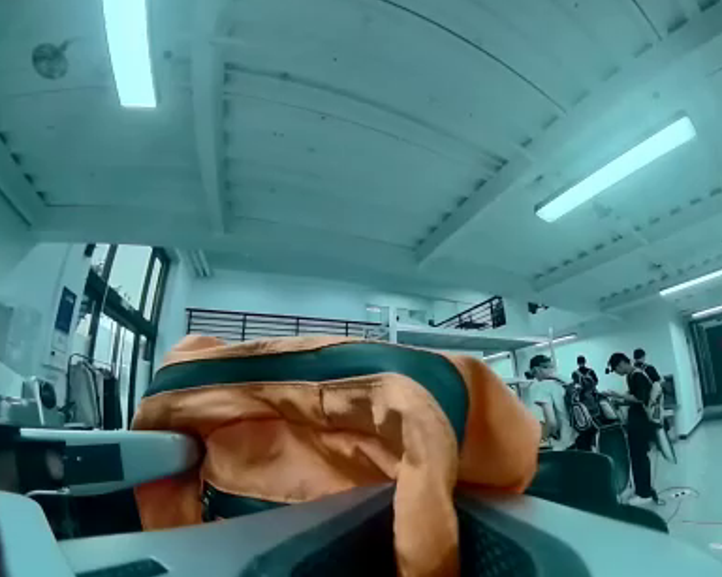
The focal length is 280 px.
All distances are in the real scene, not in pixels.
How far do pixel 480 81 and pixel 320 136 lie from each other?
100.5 cm

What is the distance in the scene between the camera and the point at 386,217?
255.9cm

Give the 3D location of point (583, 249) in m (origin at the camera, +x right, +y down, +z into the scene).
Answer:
(2.518, -0.562, 2.673)

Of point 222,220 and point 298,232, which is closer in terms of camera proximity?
point 222,220

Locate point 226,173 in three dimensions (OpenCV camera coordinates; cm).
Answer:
(-101.5, -86.8, 208.9)

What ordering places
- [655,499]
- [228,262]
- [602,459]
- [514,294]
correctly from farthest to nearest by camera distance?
[228,262], [514,294], [655,499], [602,459]

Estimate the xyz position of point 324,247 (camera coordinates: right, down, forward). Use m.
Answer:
(-0.354, -0.399, 2.797)

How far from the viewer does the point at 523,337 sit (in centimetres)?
242.8

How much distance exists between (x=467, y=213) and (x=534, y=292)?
202.9 cm

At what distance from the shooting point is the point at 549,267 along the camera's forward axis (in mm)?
3165

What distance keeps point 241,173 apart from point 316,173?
560 mm

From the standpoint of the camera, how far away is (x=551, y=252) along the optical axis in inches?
111.94

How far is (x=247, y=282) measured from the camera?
27.324ft

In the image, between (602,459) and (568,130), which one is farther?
(568,130)

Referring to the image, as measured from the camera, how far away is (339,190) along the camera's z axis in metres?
2.285

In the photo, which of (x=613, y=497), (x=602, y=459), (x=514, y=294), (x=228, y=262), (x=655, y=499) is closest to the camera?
(x=613, y=497)

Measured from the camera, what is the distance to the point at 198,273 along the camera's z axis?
8.101m

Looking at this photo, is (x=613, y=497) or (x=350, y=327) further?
(x=350, y=327)

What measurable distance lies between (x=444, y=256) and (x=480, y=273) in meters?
0.529

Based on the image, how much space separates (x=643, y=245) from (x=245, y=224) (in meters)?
3.951

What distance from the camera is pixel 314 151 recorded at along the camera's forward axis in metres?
1.922

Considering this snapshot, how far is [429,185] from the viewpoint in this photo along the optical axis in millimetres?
2152

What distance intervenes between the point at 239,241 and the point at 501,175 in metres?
2.229
